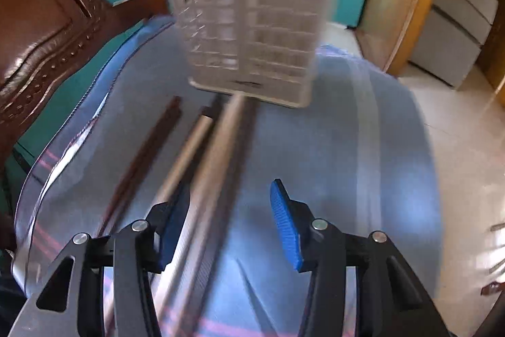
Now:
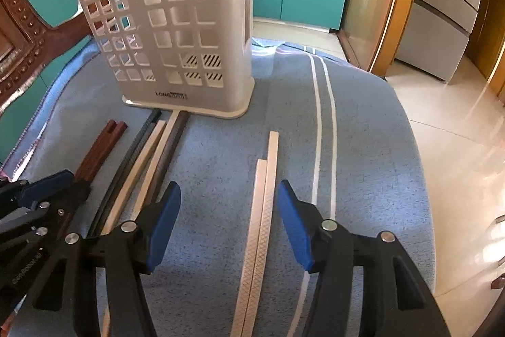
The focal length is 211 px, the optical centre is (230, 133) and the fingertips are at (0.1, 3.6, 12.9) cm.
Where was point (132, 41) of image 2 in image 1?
[223, 33]
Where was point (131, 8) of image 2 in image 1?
[233, 5]
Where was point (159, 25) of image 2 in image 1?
[257, 26]
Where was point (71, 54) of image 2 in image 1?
[128, 33]
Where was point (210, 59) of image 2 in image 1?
[296, 60]
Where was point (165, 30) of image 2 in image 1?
[261, 30]
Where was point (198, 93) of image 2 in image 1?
[274, 85]
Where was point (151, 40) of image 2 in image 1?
[244, 36]
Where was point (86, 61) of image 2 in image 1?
[143, 42]
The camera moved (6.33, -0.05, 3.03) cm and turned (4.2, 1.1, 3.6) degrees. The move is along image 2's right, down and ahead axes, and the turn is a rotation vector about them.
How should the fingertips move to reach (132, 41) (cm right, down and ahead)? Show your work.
In image 1: (223, 33)
Lens distortion: too large to triangulate
Depth ≈ 14.5 cm
Right of the camera ≈ -7.9 cm
Down from the camera ≈ -7.4 cm
From the fingertips = (right, down, depth) - fingertips = (-7.9, -7.4, 14.5) - (0.1, 3.6, 12.9) = (-8.0, -11.0, 1.6) cm
Between the fingers? no
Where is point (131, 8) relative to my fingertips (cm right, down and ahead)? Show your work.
In image 1: (233, 5)
Lens distortion: too large to triangulate
Depth ≈ 11.7 cm
Right of the camera ≈ -7.0 cm
Down from the camera ≈ -8.8 cm
From the fingertips = (right, down, depth) - fingertips = (-7.0, -8.8, 11.7) - (0.1, 3.6, 12.9) = (-7.1, -12.4, -1.2) cm
Between the fingers? no
